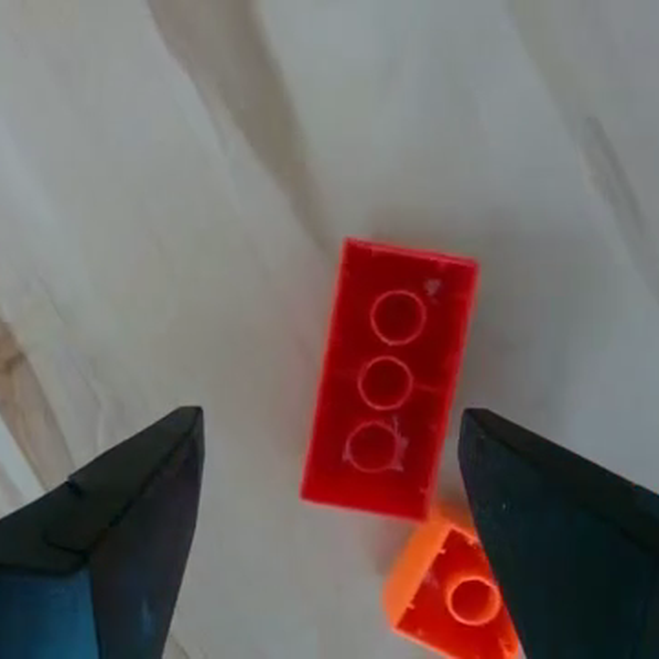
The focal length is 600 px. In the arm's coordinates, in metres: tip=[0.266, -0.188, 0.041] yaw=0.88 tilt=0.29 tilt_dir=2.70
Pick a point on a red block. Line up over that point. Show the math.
Red block: at (388, 374)
Where the gripper would land: (340, 407)
Gap right in the image ≈ 0.011 m
Gap up in the image ≈ 0.008 m
Image right, in the arm's axes = (cos(yaw), sin(yaw)) = (cos(0.88), sin(0.88)) = (0.637, 0.771)
Image up, in the arm's axes = (-sin(yaw), cos(yaw)) = (-0.771, 0.637)
Move = gap right × image right + gap up × image up = 0.011 × (0.637, 0.771) + 0.008 × (-0.771, 0.637) = (0.001, 0.014) m
Target = tip + move = (0.266, -0.188) + (0.001, 0.014) = (0.267, -0.174) m
Distance to move = √(0.001² + 0.014²) = 0.014 m
Lined up to begin with (within 0.02 m)? 0.014 < 0.02, so yes
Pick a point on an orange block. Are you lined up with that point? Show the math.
Orange block: at (458, 604)
Where the gripper would land: (340, 407)
Gap right in the image ≈ 0.029 m
Gap up in the image ≈ -0.049 m
Image right, in the arm's axes = (cos(yaw), sin(yaw)) = (cos(0.88), sin(0.88)) = (0.637, 0.771)
Image up, in the arm's axes = (-sin(yaw), cos(yaw)) = (-0.771, 0.637)
Move = gap right × image right + gap up × image up = 0.029 × (0.637, 0.771) + (-0.049) × (-0.771, 0.637) = (0.056, -0.009) m
Target = tip + move = (0.266, -0.188) + (0.056, -0.009) = (0.322, -0.197) m
Distance to move = √(0.056² + (-0.009)²) = 0.057 m
Lined up (within 0.02 m)? 0.057 ≥ 0.02, so no
